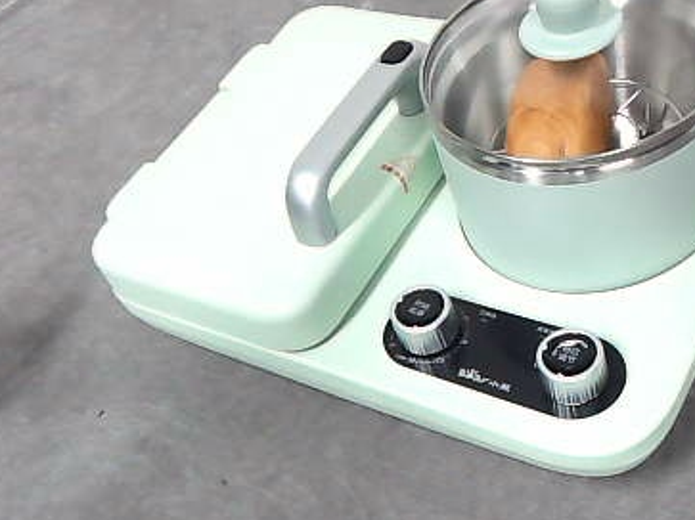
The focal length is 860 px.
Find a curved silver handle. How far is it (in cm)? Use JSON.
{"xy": [389, 81], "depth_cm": 47.8}
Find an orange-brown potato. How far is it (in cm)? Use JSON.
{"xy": [563, 96], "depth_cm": 42.0}
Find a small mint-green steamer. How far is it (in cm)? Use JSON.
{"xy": [588, 224], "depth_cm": 41.4}
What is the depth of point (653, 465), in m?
0.451
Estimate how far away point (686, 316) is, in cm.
43.5
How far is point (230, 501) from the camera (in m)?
0.493
